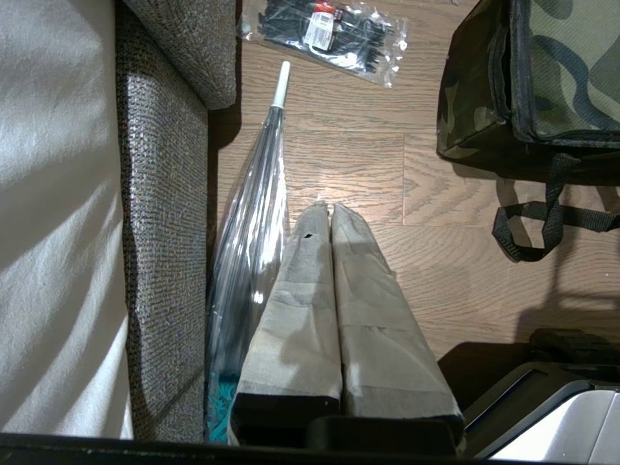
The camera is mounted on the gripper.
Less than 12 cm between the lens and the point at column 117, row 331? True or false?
false
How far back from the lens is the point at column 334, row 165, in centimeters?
60.9
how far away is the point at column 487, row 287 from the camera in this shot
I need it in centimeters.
60.7
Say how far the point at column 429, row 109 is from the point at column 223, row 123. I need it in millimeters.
297
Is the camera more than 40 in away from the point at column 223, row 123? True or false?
false
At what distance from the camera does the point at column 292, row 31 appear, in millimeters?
605
